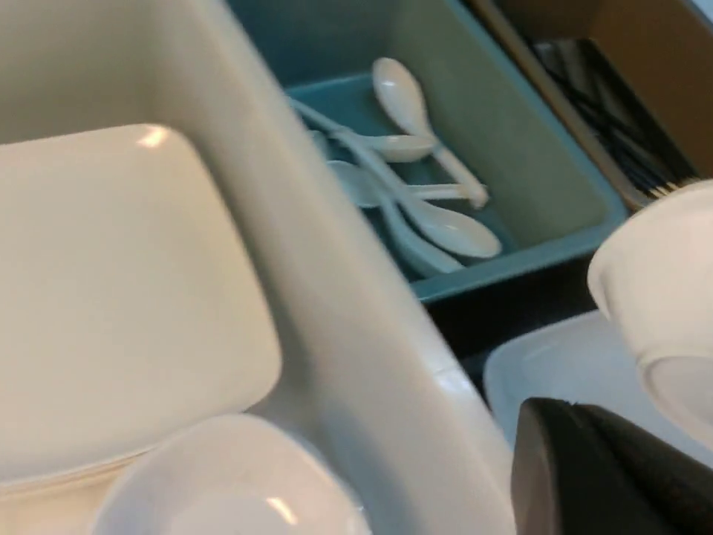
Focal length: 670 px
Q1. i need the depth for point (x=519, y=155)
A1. ~56.4 cm

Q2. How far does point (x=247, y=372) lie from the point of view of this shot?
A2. ~40.5 cm

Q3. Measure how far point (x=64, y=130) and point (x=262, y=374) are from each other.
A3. ~26.6 cm

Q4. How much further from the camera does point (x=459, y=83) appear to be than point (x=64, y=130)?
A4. ~8.9 cm

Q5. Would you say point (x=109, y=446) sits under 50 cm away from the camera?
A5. yes

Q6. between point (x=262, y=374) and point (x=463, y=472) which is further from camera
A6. point (x=262, y=374)

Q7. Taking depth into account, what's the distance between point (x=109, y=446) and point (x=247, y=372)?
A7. ~8.8 cm

